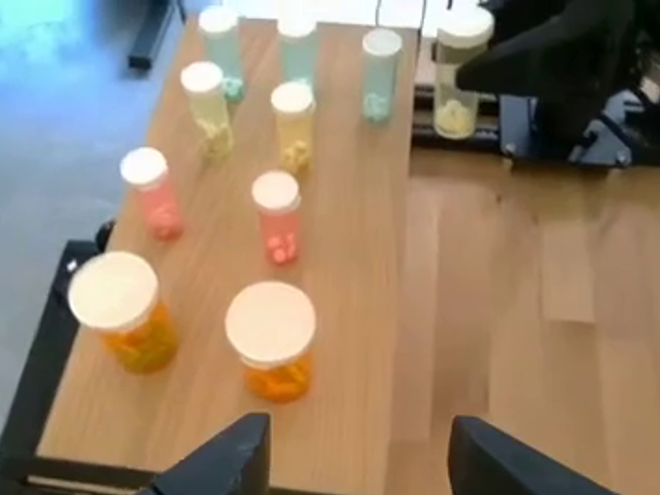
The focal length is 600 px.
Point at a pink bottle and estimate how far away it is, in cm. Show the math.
Location: (144, 164)
Opposite edges: (134, 149), (177, 234)
Apparent size = √((177 - 134)² + (234 - 149)²) = 95 px
True size ≈ 6.3 cm
Depth = focal length · true size / apparent size = 600 · 6.3 / 95 = 39.8 cm
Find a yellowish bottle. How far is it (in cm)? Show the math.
Location: (201, 79)
Opposite edges: (197, 62), (225, 154)
Apparent size = √((225 - 197)² + (154 - 62)²) = 96 px
True size ≈ 6.8 cm
Depth = focal length · true size / apparent size = 600 · 6.8 / 96 = 42.5 cm
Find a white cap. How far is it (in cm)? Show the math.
Location: (272, 311)
Opposite edges: (225, 324), (315, 324)
Apparent size = 315 - 225 = 90 px
True size ≈ 4.6 cm
Depth = focal length · true size / apparent size = 600 · 4.6 / 90 = 30.7 cm
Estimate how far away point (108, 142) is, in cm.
179.6
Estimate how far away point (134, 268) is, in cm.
33.1
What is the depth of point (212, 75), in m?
0.400
